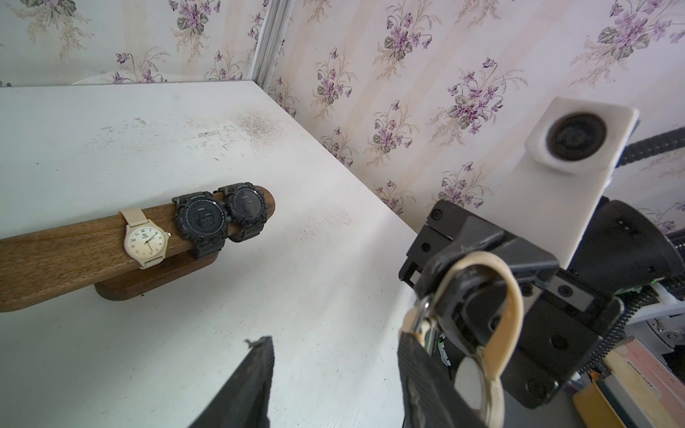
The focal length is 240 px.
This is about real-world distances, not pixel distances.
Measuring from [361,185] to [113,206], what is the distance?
496 millimetres

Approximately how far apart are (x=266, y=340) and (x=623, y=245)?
0.233m

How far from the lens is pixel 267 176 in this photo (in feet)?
1.604

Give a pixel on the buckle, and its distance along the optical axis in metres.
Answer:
(420, 318), 0.089 metres

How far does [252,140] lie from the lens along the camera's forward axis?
1.749 feet

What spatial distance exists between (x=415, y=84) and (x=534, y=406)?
1.997 ft

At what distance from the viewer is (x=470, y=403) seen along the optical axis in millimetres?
102

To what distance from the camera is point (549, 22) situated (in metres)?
0.446

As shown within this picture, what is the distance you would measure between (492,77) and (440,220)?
514 millimetres

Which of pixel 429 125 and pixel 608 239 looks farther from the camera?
pixel 429 125

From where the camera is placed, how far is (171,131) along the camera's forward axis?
43.4cm

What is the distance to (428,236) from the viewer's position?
0.173 metres

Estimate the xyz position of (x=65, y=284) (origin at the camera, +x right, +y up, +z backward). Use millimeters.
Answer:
(-211, -53, -185)

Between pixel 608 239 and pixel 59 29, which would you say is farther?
pixel 59 29

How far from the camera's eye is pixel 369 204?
0.617 metres

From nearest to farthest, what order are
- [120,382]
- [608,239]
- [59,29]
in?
1. [608,239]
2. [120,382]
3. [59,29]

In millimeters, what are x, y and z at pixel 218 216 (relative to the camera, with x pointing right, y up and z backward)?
(-135, -6, -269)

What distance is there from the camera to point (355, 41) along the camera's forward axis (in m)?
0.608
